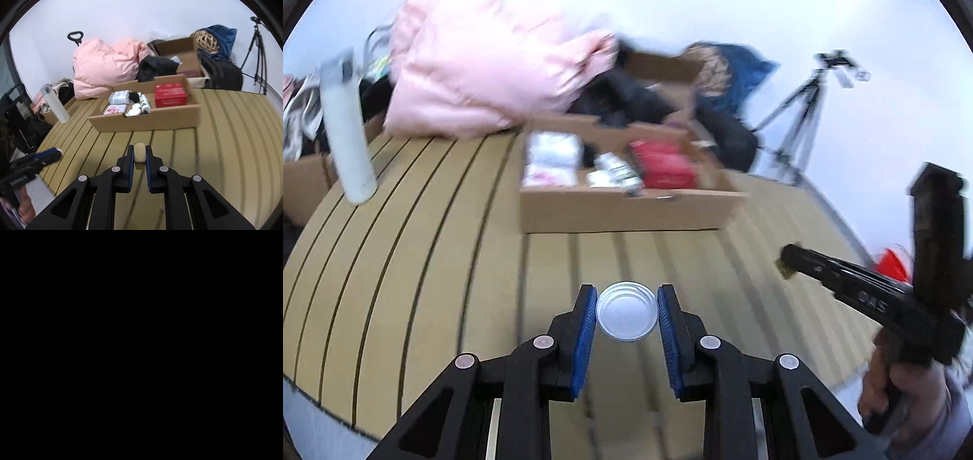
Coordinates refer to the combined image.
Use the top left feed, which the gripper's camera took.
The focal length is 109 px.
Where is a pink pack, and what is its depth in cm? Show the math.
Pixel: (116, 109)
Edge pixels: (105, 109), (126, 108)
Span in pixels = √((126 − 105)² + (109 − 108)²) = 21 px
Real span ≈ 7.6 cm
Depth = focal length × real span / span in pixels = 109 × 7.6 / 21 = 39.4 cm
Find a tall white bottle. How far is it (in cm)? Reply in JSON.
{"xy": [55, 104], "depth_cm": 40.0}
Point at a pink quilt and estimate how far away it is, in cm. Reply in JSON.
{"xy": [105, 65], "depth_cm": 42.8}
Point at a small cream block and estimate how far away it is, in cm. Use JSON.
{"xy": [140, 155], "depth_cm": 10.1}
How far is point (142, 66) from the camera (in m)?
0.470
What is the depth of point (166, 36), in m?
0.645
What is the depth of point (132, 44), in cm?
65.7
